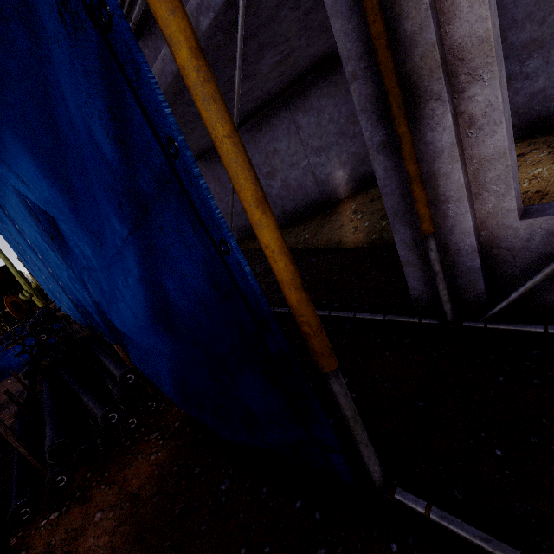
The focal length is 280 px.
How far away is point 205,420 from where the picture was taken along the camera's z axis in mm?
2240

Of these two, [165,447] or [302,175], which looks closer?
[165,447]

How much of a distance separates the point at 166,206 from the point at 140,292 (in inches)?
31.1

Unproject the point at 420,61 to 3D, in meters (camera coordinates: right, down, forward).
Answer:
(0.93, -1.40, 1.80)

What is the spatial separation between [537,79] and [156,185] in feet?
19.8

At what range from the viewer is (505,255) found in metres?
2.19

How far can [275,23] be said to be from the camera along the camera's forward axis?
3559 mm

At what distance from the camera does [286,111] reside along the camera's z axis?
7.12 m

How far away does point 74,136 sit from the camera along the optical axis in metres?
1.41

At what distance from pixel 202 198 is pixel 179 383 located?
88.5 inches

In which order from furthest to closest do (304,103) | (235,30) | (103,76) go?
(304,103) → (235,30) → (103,76)

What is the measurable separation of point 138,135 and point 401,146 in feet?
5.58

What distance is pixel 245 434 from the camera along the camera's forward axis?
1746mm

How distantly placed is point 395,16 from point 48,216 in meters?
3.92

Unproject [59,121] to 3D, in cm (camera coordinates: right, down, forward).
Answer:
(-112, -80, 143)

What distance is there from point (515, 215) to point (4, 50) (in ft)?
10.2

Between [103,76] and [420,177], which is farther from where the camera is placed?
[420,177]

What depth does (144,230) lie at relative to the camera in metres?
1.41

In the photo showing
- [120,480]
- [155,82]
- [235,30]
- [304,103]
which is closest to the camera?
[155,82]

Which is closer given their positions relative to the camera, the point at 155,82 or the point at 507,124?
the point at 155,82

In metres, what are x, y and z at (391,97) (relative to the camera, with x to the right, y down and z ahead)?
(0.75, -1.18, 1.82)

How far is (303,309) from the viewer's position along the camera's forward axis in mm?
1125

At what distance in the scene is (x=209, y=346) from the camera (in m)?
1.78
